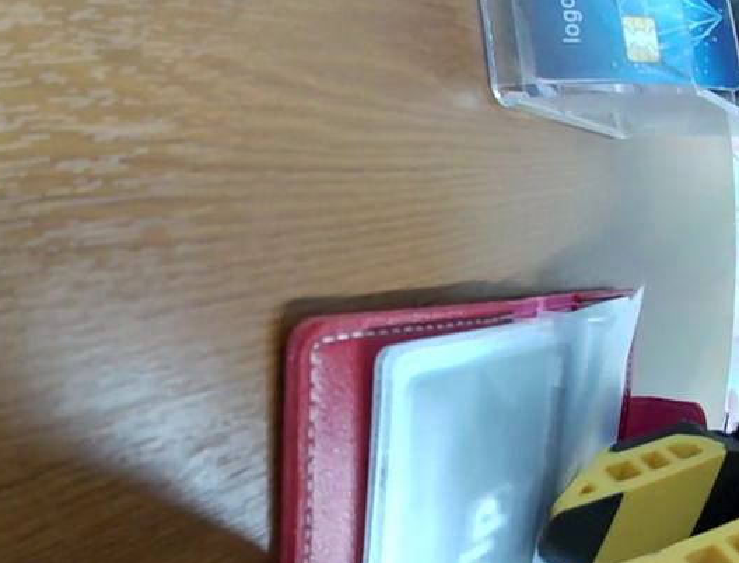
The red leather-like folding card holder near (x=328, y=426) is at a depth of 9 cm.
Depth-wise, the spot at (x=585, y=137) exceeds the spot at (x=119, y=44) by 9 cm.
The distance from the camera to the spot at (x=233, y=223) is 7 cm.
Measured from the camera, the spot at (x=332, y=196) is 8 cm away.
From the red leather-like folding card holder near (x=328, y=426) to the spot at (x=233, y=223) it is 3 cm.
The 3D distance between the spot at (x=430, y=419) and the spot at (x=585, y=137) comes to 9 cm.
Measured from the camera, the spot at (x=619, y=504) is 13 cm away.
